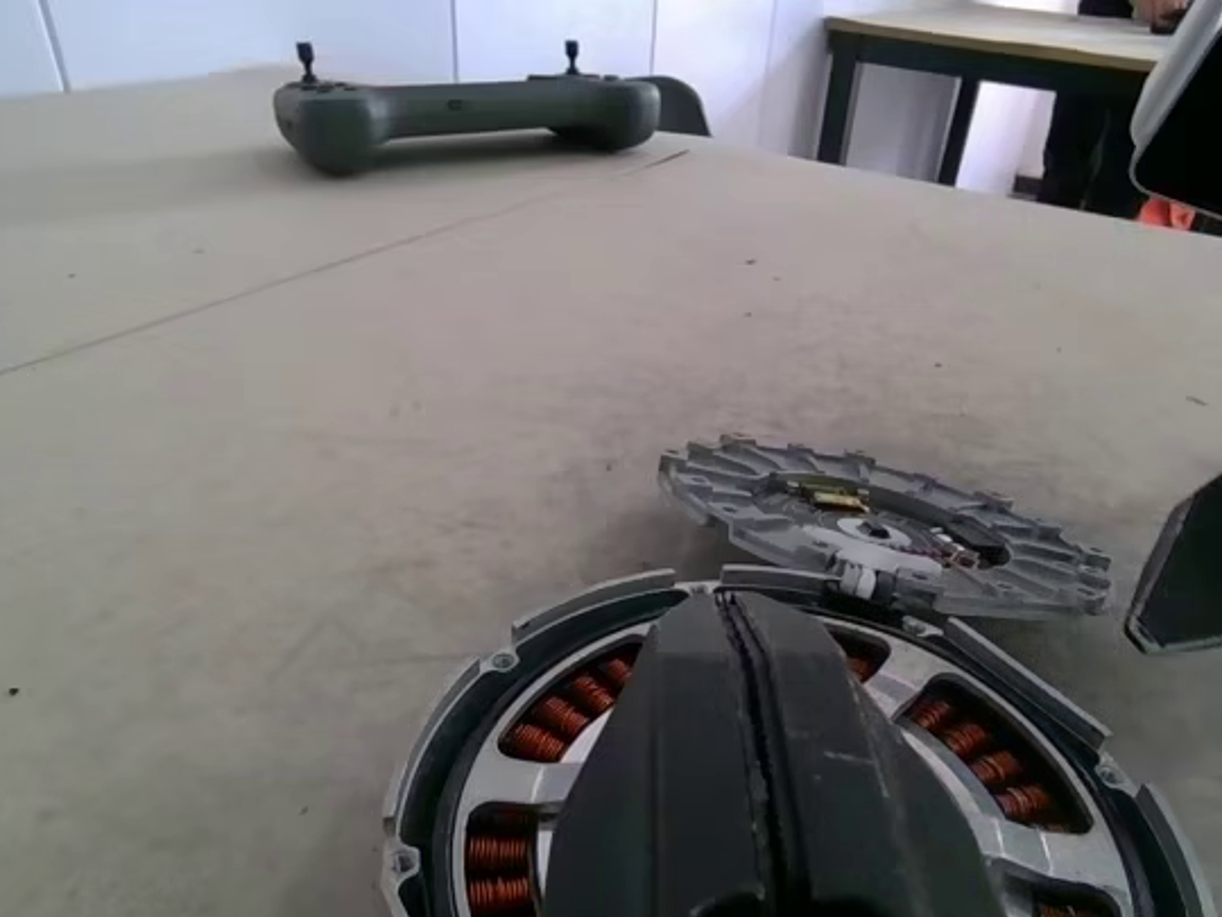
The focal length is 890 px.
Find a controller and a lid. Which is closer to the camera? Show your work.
Controller: pixel (333, 123), depth ~ 40.2 cm
Lid: pixel (926, 519), depth ~ 19.4 cm
Comparison: 19.4 < 40.2
Closer to the camera: lid
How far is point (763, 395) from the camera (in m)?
0.259
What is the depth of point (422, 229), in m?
0.370
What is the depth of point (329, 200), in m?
0.399
